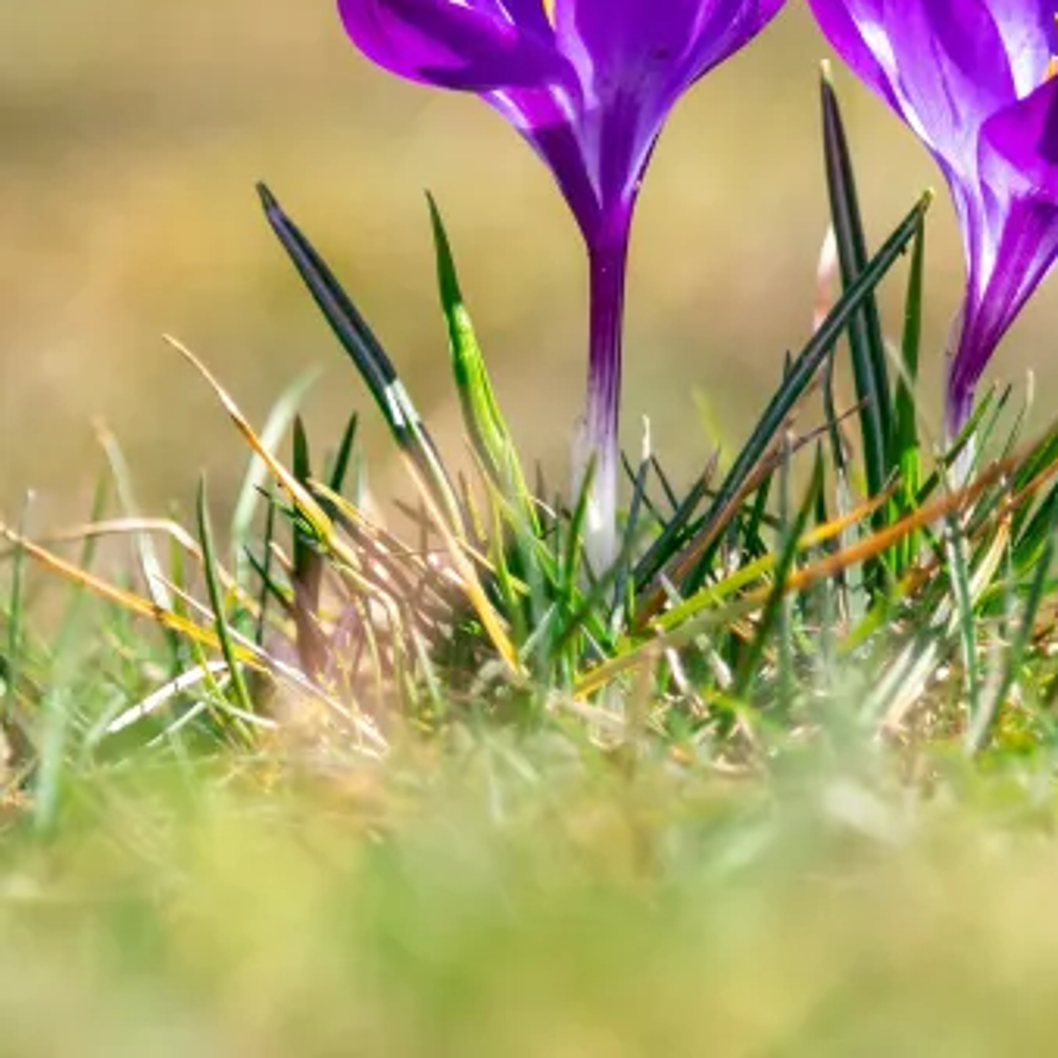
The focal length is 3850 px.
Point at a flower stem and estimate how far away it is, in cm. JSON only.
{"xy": [603, 397], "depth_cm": 41.0}
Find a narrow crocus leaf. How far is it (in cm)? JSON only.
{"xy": [872, 307], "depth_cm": 43.1}
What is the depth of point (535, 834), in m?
0.362
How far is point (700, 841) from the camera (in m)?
0.361
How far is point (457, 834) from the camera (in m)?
0.356
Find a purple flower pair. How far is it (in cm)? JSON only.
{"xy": [900, 35], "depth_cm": 39.8}
